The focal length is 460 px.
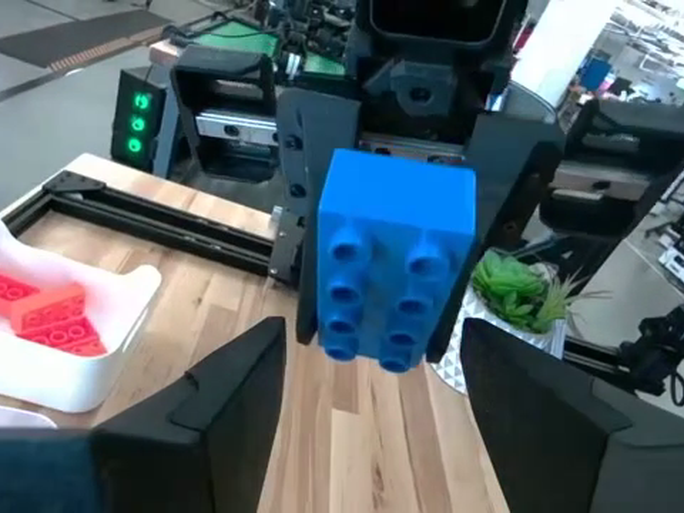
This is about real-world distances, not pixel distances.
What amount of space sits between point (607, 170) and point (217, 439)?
174 millimetres

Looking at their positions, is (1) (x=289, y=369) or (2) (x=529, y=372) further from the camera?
(1) (x=289, y=369)

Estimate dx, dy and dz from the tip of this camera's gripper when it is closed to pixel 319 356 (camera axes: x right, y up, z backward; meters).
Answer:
(-0.037, -0.104, -0.461)

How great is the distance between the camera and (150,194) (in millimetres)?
725

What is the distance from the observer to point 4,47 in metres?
2.916

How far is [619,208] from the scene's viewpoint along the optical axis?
0.589ft

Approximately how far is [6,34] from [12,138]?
1528 mm

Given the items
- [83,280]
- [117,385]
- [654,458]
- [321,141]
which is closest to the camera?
[654,458]

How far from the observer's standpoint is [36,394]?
15.05 inches

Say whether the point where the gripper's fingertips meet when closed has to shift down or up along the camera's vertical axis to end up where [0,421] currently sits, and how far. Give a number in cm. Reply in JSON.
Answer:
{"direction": "down", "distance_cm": 11.2}

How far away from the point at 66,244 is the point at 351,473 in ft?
1.436

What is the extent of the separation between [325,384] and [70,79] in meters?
3.201

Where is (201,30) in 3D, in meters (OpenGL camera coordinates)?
(-0.577, 0.928, -1.893)

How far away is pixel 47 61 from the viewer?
2.968 metres

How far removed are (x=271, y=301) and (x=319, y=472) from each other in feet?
0.819

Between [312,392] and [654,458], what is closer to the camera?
[654,458]

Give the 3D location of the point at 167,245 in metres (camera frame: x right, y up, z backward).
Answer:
(-0.244, 0.015, -0.644)

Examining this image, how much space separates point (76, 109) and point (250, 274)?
2.543 metres

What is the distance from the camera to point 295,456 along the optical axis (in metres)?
0.444

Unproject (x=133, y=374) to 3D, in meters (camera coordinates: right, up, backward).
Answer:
(-0.208, -0.117, -0.456)

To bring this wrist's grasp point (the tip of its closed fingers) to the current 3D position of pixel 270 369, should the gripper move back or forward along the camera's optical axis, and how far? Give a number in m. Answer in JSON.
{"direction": "back", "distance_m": 0.023}

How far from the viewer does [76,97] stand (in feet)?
8.971

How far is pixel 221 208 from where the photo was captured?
766mm

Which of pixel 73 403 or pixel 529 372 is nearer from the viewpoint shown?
pixel 529 372

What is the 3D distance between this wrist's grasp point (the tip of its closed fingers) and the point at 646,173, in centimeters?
13.1

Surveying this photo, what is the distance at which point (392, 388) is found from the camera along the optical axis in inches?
22.49

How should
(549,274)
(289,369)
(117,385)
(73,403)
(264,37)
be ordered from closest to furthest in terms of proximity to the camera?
(73,403), (117,385), (289,369), (549,274), (264,37)
